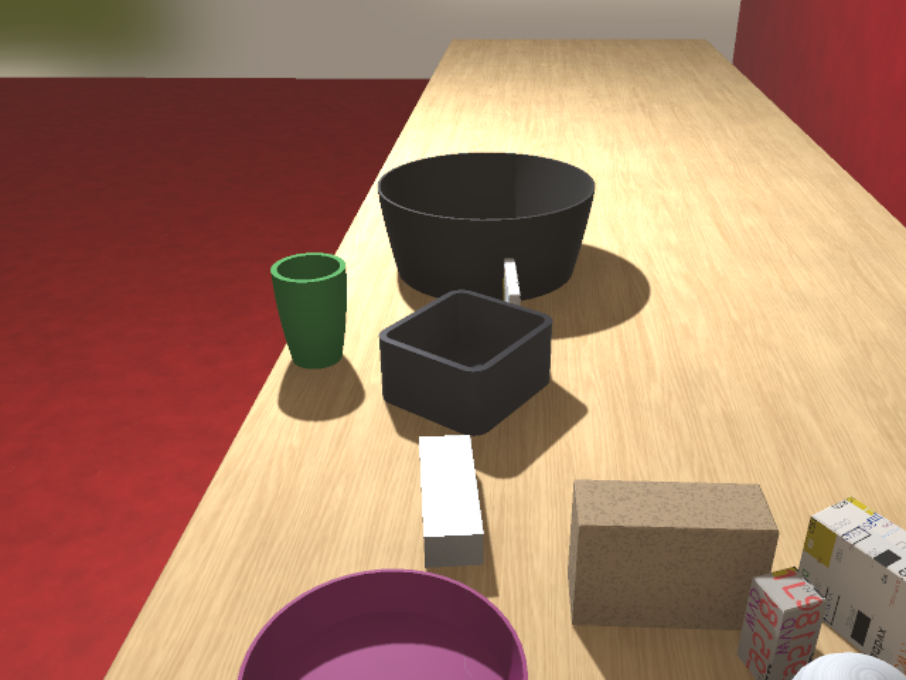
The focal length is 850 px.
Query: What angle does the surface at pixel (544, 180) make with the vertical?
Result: roughly 9°
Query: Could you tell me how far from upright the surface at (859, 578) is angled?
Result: roughly 0°
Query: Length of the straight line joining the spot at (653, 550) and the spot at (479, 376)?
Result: roughly 7 inches
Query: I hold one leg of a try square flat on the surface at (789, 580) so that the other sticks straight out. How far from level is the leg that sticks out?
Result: roughly 90°
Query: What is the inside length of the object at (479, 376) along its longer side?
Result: roughly 4 inches
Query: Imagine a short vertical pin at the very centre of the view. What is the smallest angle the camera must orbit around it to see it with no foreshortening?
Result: roughly 28°
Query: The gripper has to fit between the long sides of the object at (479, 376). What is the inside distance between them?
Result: roughly 3 inches
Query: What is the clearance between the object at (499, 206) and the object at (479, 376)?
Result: roughly 3 inches
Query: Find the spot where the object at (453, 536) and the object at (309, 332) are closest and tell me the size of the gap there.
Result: roughly 6 inches
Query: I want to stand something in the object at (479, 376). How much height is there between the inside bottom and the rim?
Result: roughly 2 inches
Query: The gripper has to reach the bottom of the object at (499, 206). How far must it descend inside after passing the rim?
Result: roughly 3 inches
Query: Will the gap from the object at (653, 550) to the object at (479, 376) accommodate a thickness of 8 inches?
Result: no
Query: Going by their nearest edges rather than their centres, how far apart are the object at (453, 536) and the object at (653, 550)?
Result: roughly 2 inches
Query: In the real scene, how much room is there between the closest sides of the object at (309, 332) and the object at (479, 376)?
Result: roughly 2 inches
